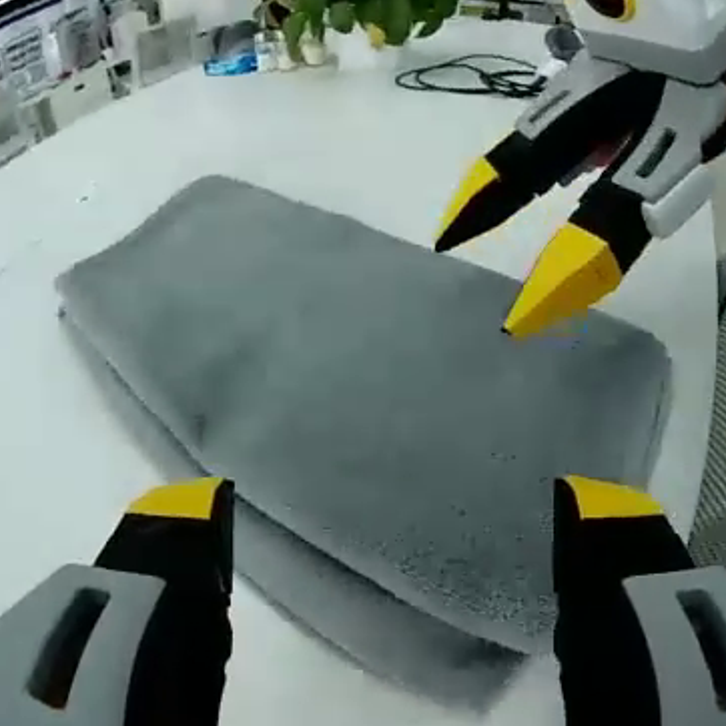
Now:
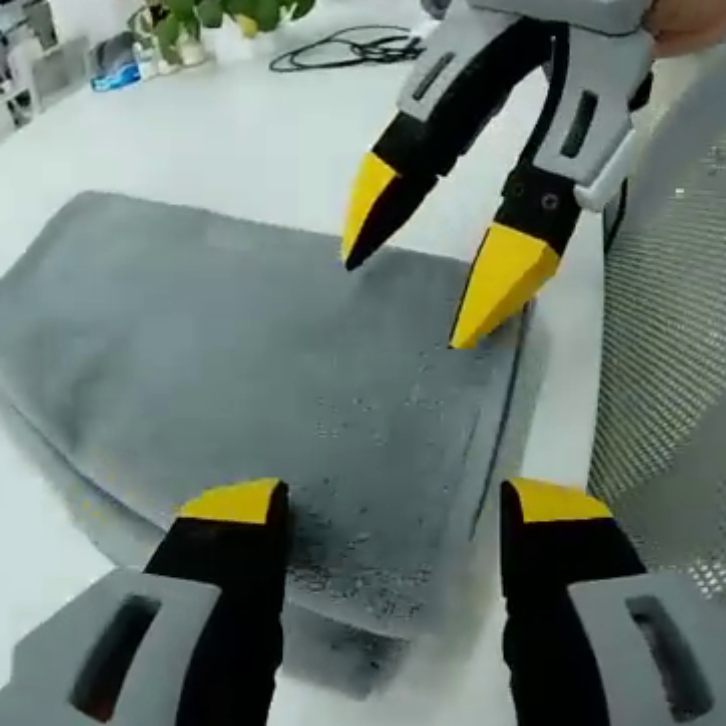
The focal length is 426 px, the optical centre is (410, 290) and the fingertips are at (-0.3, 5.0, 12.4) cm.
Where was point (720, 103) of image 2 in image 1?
out of view
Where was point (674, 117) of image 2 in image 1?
out of view
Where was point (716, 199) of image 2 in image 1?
out of view
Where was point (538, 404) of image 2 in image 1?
[662, 443]
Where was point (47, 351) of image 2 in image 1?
[162, 326]
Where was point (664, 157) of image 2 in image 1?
out of view
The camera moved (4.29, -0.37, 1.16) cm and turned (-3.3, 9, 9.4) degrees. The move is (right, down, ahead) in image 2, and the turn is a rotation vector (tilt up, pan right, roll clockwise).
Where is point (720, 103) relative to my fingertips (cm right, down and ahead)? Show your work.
In image 1: out of view, so can't triangulate
Depth ≈ 18.4 cm
Right of the camera ≈ 18.5 cm
Down from the camera ≈ -11.1 cm
From the fingertips = (right, down, depth) - fingertips = (18.5, -11.1, 18.4) - (-0.3, 5.0, 12.4) = (18.8, -16.1, 6.0) cm
Would closing now pinch that exact spot? no
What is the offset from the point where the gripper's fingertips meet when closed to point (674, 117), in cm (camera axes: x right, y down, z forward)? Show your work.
In image 1: out of view, so can't triangulate
Depth ≈ 22.9 cm
Right of the camera ≈ 17.9 cm
Down from the camera ≈ -11.7 cm
From the fingertips = (right, down, depth) - fingertips = (17.9, -11.7, 22.9) - (-0.3, 5.0, 12.4) = (18.2, -16.7, 10.5) cm
Would closing now pinch that exact spot? no
